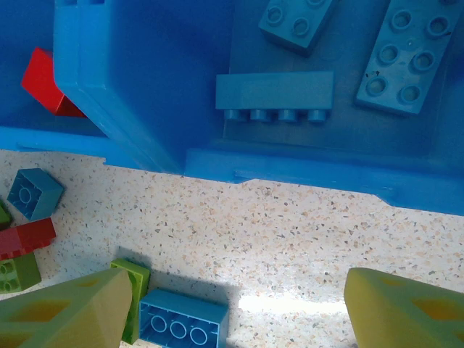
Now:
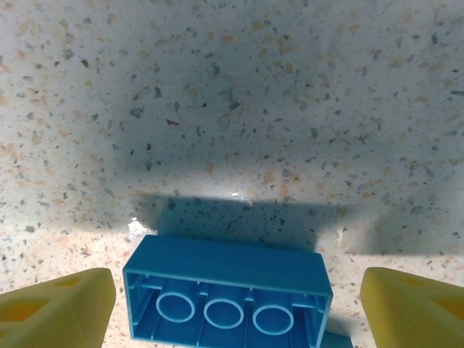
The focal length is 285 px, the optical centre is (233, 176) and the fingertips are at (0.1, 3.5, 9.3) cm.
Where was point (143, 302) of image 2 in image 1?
[146, 321]
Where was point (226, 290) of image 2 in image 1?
[179, 317]
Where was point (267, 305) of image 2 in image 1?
[195, 327]
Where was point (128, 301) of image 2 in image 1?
[139, 317]
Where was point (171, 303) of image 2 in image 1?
[157, 321]
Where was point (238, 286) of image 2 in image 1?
[183, 314]
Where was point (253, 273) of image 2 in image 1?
[190, 309]
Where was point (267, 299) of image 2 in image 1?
[196, 324]
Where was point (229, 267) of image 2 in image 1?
[183, 305]
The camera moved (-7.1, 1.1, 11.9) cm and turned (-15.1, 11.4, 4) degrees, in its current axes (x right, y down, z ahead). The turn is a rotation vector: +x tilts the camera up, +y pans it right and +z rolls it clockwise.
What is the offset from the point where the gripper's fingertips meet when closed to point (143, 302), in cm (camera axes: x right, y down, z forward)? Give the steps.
Match in image 1: (146, 321)
Lens distortion: small
Corrected for the turn = (146, 321) rotated by (15.1, -11.4, -4) degrees = (99, 250)
Parallax in y = 250 − 302 = -52 px
Pixels from centre = 250 − 176 = 74 px
Depth = (focal length × move down − pixels from centre × move ahead) ÷ parallax = (285 × 1.1 − 74 × 11.9) ÷ (-52) = (313.5 − 880.6) ÷ (-52) = -567.1 ÷ (-52) = 10.9 cm
Right of the camera = (x − centre x) × depth ÷ focal length = (143 − 233) × 10.9 ÷ 285 = -3.4 cm
Down from the camera = (y − centre y) × depth ÷ focal length = (302 − 176) × 10.9 ÷ 285 = 4.8 cm
From the fingertips = (right, down, depth) − fingertips = (-3.4, 4.8, 10.9) − (0.1, 3.5, 9.3) = (-3.5, 1.3, 1.6) cm
Between the fingers? no
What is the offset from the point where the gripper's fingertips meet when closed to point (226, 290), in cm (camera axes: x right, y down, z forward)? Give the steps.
Match in image 1: (179, 317)
Lens distortion: small
Corrected for the turn = (179, 317) rotated by (15.1, -11.4, -4) degrees = (132, 242)
Parallax in x = 132 − 226 = -94 px
Pixels from centre = 132 − 233 = -101 px
Depth = (focal length × move right − pixels from centre × move ahead) ÷ parallax = (285 × (-7.1) − (-101) × 11.9) ÷ (-94) = (-2023.5 − (-1201.9)) ÷ (-94) = -821.6 ÷ (-94) = 8.7 cm
Right of the camera = (x − centre x) × depth ÷ focal length = (226 − 233) × 8.7 ÷ 285 = -0.2 cm
Down from the camera = (y − centre y) × depth ÷ focal length = (290 − 176) × 8.7 ÷ 285 = 3.5 cm
From the fingertips = (right, down, depth) − fingertips = (-0.2, 3.5, 8.7) − (0.1, 3.5, 9.3) = (-0.3, 0.0, -0.6) cm
Between the fingers? yes
